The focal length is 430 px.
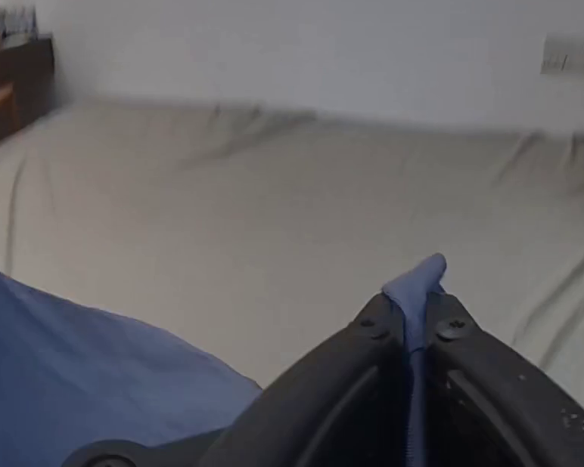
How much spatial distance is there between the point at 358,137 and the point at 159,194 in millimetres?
565

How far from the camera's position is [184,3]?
1.30m

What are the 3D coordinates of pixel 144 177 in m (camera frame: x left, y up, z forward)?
(0.367, 0.117, 1.040)

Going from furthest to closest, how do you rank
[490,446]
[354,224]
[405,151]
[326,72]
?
1. [326,72]
2. [405,151]
3. [354,224]
4. [490,446]

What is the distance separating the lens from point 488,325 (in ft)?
1.90

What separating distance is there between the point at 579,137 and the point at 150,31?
4.935ft

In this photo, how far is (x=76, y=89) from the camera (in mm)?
1694

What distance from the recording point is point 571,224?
0.73 m

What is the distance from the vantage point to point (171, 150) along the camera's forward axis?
3.818 ft

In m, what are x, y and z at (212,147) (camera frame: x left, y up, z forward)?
(0.221, 0.223, 1.170)

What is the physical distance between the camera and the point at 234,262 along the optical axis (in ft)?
2.50

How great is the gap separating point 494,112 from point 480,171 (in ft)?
1.01

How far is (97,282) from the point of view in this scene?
728 millimetres

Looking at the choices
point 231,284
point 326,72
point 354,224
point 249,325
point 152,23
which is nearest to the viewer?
point 249,325

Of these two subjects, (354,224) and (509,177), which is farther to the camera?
(509,177)

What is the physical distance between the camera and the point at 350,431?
0.251 ft

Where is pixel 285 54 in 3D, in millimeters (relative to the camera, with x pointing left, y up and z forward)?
(38, 551, 1273)

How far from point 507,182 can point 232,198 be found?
0.62 meters

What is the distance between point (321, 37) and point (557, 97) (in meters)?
0.75

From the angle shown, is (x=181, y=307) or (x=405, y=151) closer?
(x=181, y=307)

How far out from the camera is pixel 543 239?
714mm

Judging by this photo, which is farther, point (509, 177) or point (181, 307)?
point (509, 177)

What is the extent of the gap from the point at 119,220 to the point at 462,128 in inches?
38.34
